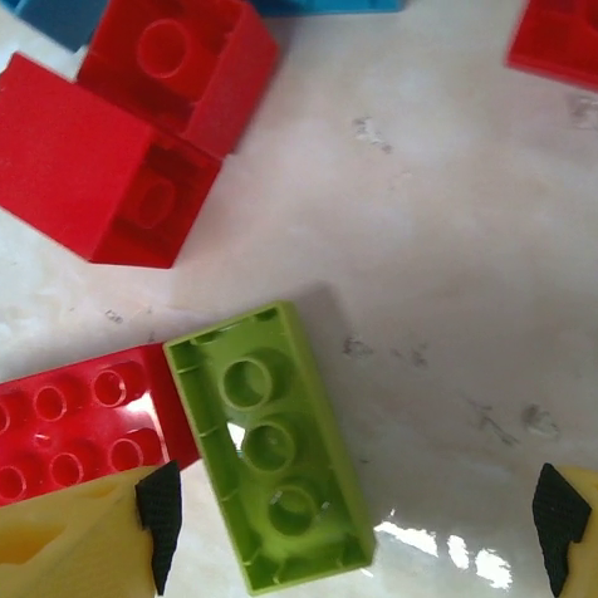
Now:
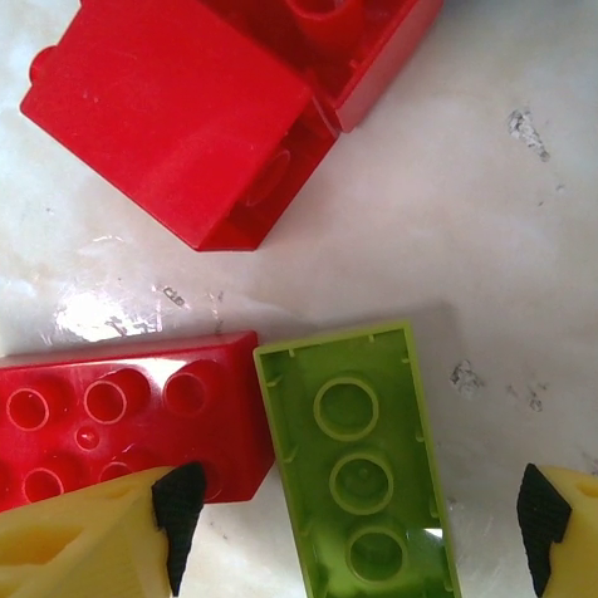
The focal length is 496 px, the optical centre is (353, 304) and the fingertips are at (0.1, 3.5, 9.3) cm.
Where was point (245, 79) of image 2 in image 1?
[107, 129]
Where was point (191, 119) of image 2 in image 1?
[74, 166]
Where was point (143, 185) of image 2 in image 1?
[47, 219]
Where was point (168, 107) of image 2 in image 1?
[57, 159]
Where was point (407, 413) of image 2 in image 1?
[296, 381]
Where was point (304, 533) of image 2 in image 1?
[225, 498]
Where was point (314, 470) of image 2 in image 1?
[230, 442]
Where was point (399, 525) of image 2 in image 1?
[311, 484]
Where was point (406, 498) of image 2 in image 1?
[311, 458]
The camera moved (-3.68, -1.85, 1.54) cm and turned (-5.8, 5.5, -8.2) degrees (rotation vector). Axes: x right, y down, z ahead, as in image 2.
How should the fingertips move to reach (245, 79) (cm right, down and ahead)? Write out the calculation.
Same point in image 1: (107, 129)
Lens distortion: small
Corrected for the turn = (107, 129) rotated by (5.8, -5.5, 8.2) degrees = (66, 18)
Parallax in x = 66 - 245 = -179 px
Pixels from centre = 66 - 353 = -287 px
Depth = (focal length × move right - pixels from centre × move ahead) / parallax = (496 × (-3.68) - (-287) × 1.54) / (-179) = (-1825.28 - (-441.98)) / (-179) = -1383.3 / (-179) = 7.7 cm
Right of the camera = (x - centre x) × depth / focal length = (245 - 353) × 7.7 / 496 = -1.7 cm
Down from the camera = (y - centre y) × depth / focal length = (79 - 304) × 7.7 / 496 = -3.5 cm
Offset = (right, down, depth) - fingertips = (-1.7, -3.5, 7.7) - (0.1, 3.5, 9.3) = (-1.8, -7.0, -1.6) cm
Between the fingers? no
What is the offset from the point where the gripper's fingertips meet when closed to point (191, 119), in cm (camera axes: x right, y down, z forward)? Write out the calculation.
Same point in image 1: (74, 166)
Lens distortion: small
Corrected for the turn = (74, 166) rotated by (5.8, -5.5, 8.2) degrees = (24, 53)
Parallax in x = 24 - 191 = -167 px
Pixels from centre = 24 - 353 = -329 px
Depth = (focal length × move right - pixels from centre × move ahead) / parallax = (496 × (-3.68) - (-329) × 1.54) / (-167) = (-1825.28 - (-506.66)) / (-167) = -1318.62 / (-167) = 7.9 cm
Right of the camera = (x - centre x) × depth / focal length = (191 - 353) × 7.9 / 496 = -2.6 cm
Down from the camera = (y - centre y) × depth / focal length = (119 - 304) × 7.9 / 496 = -2.9 cm
Offset = (right, down, depth) - fingertips = (-2.6, -2.9, 7.9) - (0.1, 3.5, 9.3) = (-2.7, -6.4, -1.4) cm
Between the fingers? no
